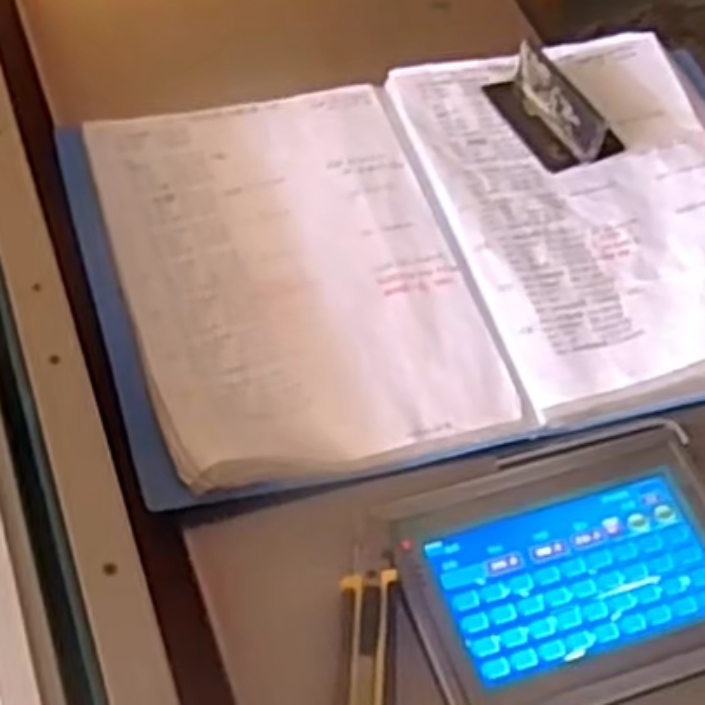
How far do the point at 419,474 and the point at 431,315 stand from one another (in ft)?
0.362

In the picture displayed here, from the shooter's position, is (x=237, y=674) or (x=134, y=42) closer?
(x=237, y=674)

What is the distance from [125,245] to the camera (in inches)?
27.88

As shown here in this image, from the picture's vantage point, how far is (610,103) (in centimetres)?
81.4

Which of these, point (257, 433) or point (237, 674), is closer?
point (237, 674)

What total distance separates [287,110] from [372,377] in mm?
227

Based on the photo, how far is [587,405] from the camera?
0.654 m

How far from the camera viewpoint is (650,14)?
7.151ft

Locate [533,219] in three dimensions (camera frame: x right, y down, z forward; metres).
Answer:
(0.120, -0.087, 0.740)

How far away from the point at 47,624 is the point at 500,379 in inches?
12.03

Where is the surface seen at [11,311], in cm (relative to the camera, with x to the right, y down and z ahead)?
(-17.9, -2.1, 57.6)

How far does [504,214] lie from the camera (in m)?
0.742

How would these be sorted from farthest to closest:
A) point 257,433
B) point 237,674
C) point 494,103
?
point 494,103
point 257,433
point 237,674

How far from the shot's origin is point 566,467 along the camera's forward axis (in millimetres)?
645

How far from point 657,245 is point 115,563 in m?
0.413

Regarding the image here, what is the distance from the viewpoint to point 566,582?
600 millimetres

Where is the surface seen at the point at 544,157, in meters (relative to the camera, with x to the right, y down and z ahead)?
(0.135, -0.136, 0.792)

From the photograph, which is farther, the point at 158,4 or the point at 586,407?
the point at 158,4

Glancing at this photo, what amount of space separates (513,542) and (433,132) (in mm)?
310

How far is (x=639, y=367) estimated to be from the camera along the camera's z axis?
2.172 feet

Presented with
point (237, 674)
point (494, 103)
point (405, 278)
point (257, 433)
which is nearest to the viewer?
point (237, 674)

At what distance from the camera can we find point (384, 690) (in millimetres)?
536
